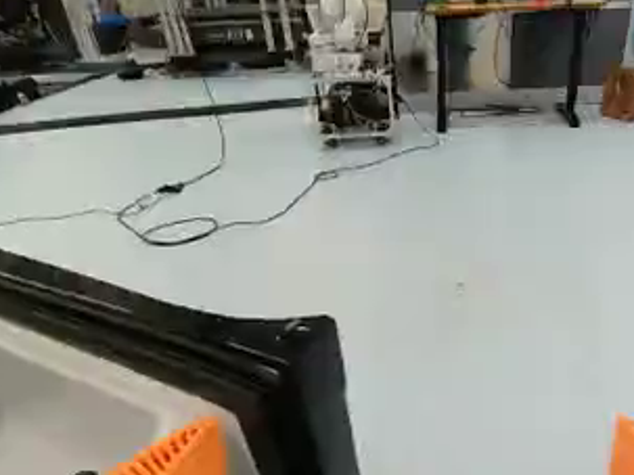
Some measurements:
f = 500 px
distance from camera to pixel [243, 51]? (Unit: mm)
6044
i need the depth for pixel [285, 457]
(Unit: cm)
17.8
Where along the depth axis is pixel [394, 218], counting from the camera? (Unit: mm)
2240
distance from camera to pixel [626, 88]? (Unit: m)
3.090
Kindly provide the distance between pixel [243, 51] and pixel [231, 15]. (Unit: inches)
13.5
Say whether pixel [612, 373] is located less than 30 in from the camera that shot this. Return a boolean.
False
